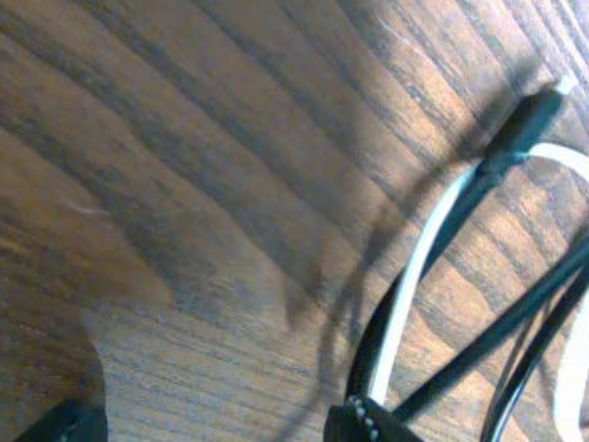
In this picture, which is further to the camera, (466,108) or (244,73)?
(466,108)

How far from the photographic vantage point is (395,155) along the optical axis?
0.396ft

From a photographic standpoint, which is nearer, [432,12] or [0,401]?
[0,401]

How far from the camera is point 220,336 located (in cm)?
10.5

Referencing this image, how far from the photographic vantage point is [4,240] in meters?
0.08

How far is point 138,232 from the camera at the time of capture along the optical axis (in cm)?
8.9

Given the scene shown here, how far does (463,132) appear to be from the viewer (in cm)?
13.2

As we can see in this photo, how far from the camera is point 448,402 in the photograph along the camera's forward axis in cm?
16.0

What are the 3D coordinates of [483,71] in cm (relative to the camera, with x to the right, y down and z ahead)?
(4.3, -3.5, 13.1)

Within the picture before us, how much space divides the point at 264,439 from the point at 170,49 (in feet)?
0.29

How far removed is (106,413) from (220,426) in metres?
0.03

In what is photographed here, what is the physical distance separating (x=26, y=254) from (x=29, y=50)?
1.24 inches

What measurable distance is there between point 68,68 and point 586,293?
176 millimetres

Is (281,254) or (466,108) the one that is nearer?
(281,254)

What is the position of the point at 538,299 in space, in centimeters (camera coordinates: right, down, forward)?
(7.3, 2.4, 16.9)

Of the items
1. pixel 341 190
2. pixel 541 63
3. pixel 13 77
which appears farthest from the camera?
pixel 541 63

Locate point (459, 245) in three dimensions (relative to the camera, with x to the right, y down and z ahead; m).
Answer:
(0.042, 0.006, 0.143)

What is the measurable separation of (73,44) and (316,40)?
46 mm

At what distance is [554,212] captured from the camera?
0.16 metres

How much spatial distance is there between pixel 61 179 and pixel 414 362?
105 mm

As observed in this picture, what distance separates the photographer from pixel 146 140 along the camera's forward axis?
0.283ft

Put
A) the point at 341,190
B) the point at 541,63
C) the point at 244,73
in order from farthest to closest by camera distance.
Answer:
the point at 541,63
the point at 341,190
the point at 244,73

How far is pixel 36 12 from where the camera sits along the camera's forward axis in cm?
7.2
